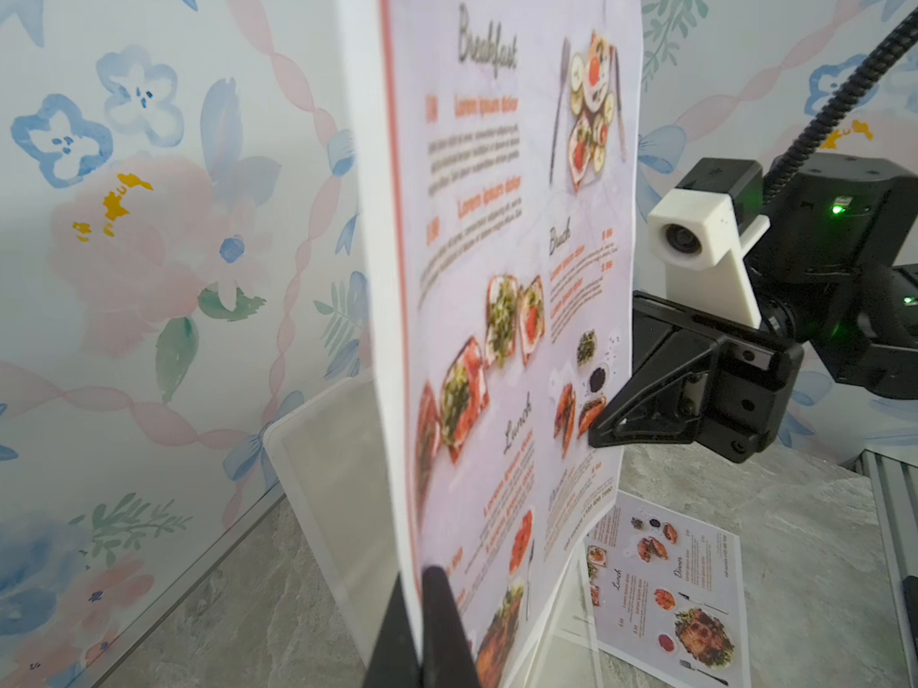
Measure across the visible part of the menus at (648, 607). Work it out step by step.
True size ≈ 18.2 cm
Edges: (594, 611), (743, 600)
Size in the image = √((743 - 594)² + (611 - 600)²) = 149 px
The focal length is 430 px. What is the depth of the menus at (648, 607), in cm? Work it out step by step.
Depth = focal length × true size / size in the image = 430 × 18.2 / 149 = 52.5 cm
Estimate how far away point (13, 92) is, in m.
0.301
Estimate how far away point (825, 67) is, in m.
0.505
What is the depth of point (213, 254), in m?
0.466
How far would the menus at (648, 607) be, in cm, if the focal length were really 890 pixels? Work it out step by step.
Depth = focal length × true size / size in the image = 890 × 18.2 / 149 = 108.7 cm
